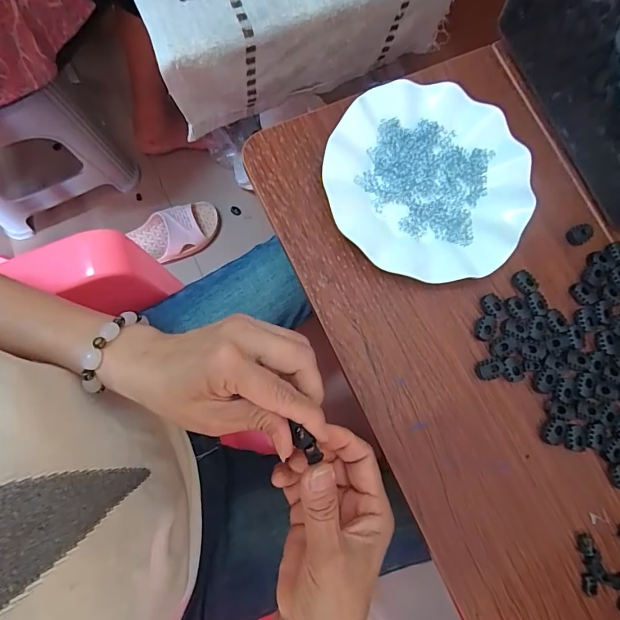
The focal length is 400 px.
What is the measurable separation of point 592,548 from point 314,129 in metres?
0.429

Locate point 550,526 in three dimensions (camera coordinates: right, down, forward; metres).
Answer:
(0.197, 0.177, 0.324)

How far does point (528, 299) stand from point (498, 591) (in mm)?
238

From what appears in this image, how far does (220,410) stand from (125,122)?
0.970 meters

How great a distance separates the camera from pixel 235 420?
0.244 meters

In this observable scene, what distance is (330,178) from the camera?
0.343m

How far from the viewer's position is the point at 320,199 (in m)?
0.360

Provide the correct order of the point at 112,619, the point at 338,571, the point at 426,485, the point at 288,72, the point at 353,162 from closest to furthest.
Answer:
the point at 112,619 → the point at 338,571 → the point at 426,485 → the point at 353,162 → the point at 288,72

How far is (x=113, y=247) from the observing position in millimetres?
378

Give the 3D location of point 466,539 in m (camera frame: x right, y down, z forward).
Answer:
(0.124, 0.182, 0.314)

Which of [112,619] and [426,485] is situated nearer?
[112,619]

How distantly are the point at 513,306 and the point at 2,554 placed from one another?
1.230 ft

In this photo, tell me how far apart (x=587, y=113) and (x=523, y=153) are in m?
0.060

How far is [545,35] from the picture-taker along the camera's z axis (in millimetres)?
359

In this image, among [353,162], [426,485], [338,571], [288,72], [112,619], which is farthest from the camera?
[288,72]

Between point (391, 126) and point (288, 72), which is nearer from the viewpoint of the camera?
point (391, 126)

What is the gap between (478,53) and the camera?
0.399 meters

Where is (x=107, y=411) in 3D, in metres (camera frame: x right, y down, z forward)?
(-0.137, 0.069, 0.268)

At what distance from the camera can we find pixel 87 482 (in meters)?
0.216

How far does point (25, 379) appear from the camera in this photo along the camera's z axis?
0.217 meters

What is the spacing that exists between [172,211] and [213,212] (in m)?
0.090

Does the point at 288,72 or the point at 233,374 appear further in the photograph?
the point at 288,72

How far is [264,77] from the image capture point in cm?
47.3
